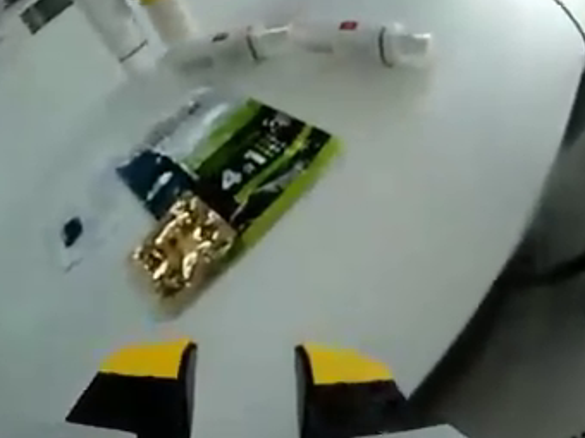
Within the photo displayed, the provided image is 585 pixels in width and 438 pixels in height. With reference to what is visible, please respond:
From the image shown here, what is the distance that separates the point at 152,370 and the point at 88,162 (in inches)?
10.75

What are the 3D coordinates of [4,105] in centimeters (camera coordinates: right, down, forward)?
(-52.3, -19.5, 48.6)

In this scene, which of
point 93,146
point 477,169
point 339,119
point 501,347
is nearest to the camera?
point 501,347

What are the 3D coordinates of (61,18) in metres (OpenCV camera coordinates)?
(-0.624, -0.541, 0.732)

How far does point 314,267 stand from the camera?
19.4 cm

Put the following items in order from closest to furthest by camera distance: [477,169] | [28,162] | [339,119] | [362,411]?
[362,411] < [477,169] < [339,119] < [28,162]

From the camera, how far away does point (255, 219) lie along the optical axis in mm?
212

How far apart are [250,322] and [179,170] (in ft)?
0.42

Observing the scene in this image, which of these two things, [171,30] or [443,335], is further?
[171,30]

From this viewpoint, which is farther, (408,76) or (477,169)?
(408,76)

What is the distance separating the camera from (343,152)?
0.23 metres

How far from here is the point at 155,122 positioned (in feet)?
0.98

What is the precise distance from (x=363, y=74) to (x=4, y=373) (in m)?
0.37

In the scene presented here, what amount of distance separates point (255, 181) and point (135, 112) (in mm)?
177

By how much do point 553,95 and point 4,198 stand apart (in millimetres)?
532

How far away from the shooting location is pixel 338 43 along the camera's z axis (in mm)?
281

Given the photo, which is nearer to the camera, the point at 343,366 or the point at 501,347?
the point at 343,366

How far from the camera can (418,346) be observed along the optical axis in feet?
0.52

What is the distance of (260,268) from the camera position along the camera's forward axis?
20.0 cm

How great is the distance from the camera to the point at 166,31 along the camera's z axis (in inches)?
13.09

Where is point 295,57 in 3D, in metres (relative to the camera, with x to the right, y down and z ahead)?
(0.005, -0.142, 0.299)

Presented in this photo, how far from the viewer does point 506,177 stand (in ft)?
0.62

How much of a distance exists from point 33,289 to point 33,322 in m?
0.03
